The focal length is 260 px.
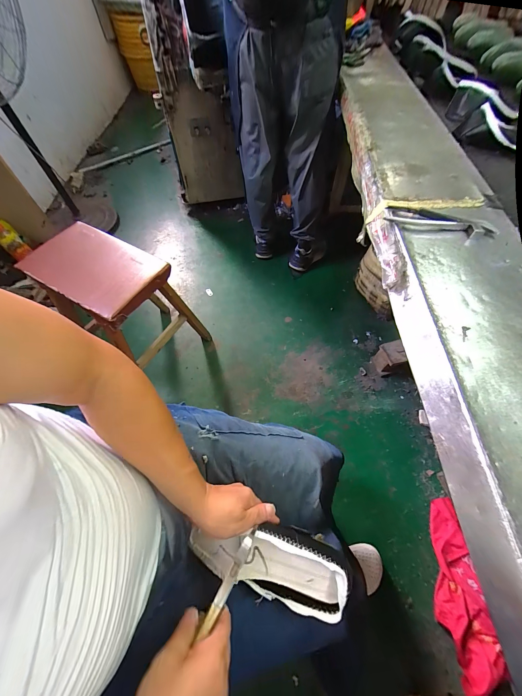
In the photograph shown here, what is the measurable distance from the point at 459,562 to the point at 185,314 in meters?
1.171

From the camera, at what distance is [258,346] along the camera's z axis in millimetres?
1167

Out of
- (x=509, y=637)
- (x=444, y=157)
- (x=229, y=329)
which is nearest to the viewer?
(x=509, y=637)

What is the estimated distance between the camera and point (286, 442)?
0.499m

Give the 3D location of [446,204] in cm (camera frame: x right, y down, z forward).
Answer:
(38.4, -29.7, 53.7)

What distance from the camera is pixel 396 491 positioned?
2.919ft

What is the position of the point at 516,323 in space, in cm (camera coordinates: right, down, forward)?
(37.3, -3.6, 38.0)

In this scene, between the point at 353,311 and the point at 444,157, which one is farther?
the point at 353,311

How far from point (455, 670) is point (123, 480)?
101.2 centimetres

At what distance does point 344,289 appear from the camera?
4.430 ft

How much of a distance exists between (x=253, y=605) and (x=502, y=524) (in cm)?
30.9

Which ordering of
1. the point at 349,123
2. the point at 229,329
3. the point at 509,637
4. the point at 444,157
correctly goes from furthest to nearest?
the point at 229,329 > the point at 349,123 > the point at 444,157 > the point at 509,637

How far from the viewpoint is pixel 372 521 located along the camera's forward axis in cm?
84.4

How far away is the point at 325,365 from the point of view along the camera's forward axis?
111.6 centimetres

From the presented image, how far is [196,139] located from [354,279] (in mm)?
1046

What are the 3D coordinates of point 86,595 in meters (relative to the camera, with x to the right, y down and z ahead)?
(-0.148, 0.209, 0.220)

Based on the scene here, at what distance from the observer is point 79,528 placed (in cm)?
23.5

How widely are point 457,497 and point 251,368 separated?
85.8 cm

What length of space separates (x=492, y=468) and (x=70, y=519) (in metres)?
0.424

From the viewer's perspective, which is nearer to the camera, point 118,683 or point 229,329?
point 118,683

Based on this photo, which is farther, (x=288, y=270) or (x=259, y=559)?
(x=288, y=270)

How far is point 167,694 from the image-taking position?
228 mm

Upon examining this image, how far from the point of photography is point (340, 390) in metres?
1.069
